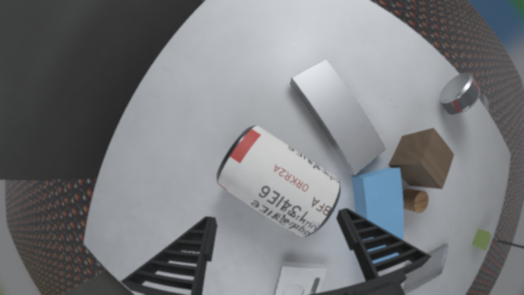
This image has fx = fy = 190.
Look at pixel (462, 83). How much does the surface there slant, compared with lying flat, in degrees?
89°

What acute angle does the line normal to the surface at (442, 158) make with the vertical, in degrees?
0°

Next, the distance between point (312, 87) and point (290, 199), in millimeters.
140 mm

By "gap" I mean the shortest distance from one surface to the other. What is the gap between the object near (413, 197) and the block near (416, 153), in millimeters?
5 mm

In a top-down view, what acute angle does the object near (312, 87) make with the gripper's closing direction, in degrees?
60°

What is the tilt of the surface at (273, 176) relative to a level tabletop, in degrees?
5°

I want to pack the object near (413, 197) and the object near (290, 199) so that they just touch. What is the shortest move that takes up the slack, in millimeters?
125 mm

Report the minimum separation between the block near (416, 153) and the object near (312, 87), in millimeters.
26 mm

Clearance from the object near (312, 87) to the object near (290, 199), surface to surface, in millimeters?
30 mm

